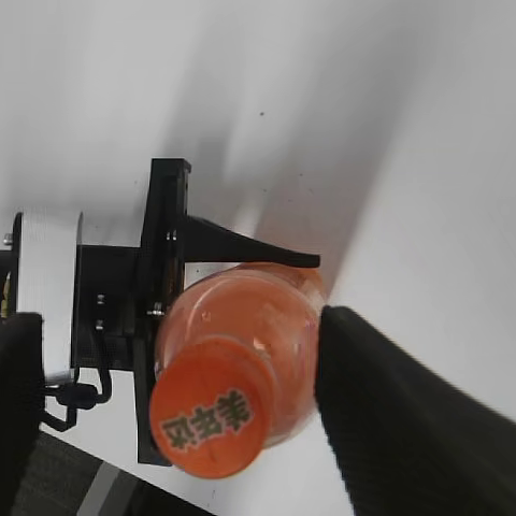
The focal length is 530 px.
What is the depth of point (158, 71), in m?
0.372
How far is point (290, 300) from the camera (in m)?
0.171
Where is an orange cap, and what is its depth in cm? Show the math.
Pixel: (210, 411)
Opposite edges: (176, 465), (252, 350)
Size in pixels = sqrt((252 - 176)**2 + (465 - 350)**2) = 138 px
Actual size ~ 3.3 cm
Depth = focal length * actual size / size in pixels = 530 * 3.3 / 138 = 12.7 cm
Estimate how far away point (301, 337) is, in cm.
16.3
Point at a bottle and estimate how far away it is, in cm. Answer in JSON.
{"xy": [239, 335], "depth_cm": 14.9}
